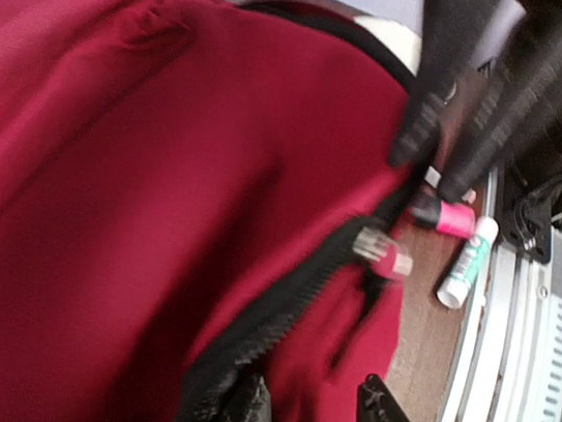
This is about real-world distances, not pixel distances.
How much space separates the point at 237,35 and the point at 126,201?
92 millimetres

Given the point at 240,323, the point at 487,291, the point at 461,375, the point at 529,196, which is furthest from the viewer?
the point at 529,196

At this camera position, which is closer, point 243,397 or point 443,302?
point 243,397

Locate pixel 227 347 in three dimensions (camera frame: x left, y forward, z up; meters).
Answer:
(0.012, 0.071, -0.029)

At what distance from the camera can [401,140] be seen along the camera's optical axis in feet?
0.227

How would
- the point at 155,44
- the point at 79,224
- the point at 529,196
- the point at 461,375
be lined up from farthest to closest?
the point at 529,196 > the point at 461,375 > the point at 155,44 > the point at 79,224

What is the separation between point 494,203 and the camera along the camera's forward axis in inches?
11.01

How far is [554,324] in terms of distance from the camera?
0.755 ft

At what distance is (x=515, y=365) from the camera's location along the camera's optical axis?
0.212 m

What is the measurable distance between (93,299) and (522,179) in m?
0.347

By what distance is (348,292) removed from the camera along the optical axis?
3.64 inches

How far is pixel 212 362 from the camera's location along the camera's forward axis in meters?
0.070

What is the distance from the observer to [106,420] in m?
0.093

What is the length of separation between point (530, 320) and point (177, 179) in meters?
0.288

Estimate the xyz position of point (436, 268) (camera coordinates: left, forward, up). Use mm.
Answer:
(-117, 242, -44)

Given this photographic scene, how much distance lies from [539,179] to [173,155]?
313mm

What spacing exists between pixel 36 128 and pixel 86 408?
0.344 ft

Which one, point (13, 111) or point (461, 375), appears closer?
point (13, 111)

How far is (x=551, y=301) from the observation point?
0.240 meters

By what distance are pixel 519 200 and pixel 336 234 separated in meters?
0.282

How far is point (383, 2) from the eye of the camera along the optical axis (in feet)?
1.268

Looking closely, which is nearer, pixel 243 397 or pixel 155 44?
pixel 243 397

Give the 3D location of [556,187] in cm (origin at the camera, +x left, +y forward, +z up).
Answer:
(-26.1, 25.9, 2.2)
